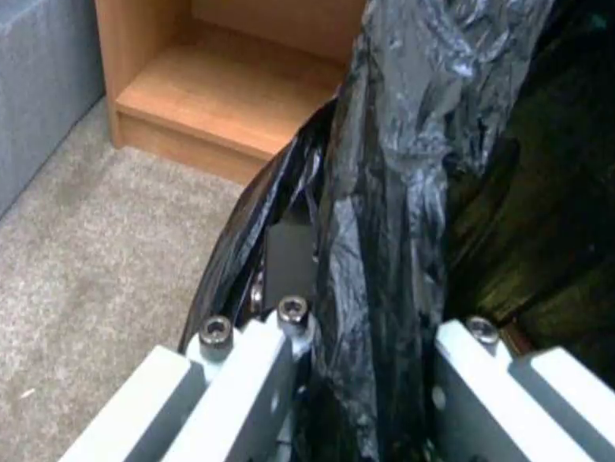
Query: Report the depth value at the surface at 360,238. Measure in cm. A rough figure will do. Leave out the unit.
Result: 9
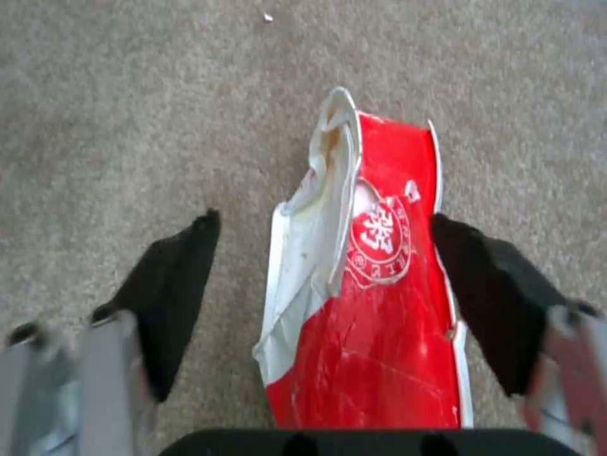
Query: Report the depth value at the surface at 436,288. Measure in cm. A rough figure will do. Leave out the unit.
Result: 14
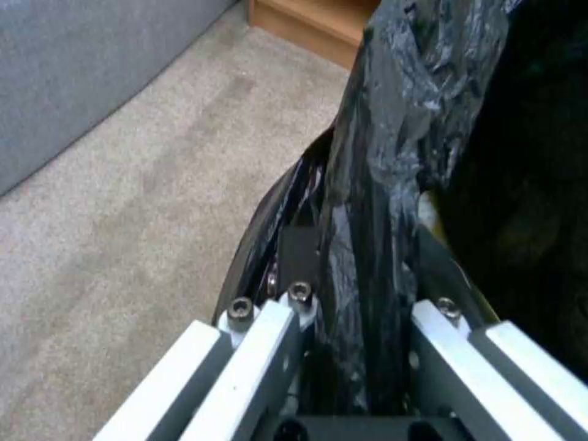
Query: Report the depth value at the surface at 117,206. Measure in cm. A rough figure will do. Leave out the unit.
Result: 44
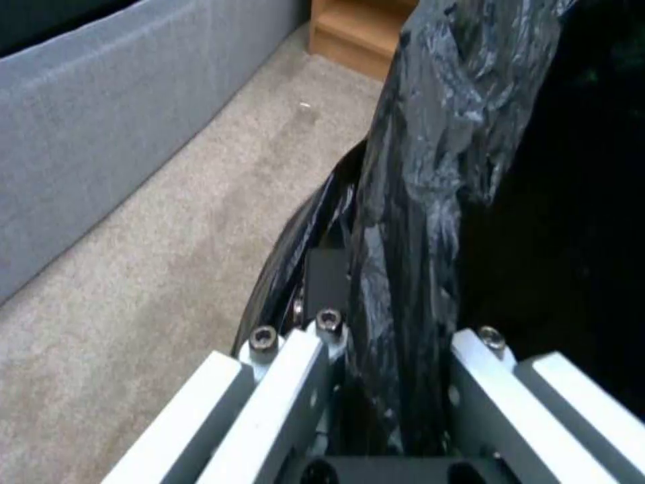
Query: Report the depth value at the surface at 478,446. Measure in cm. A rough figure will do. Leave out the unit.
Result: 8
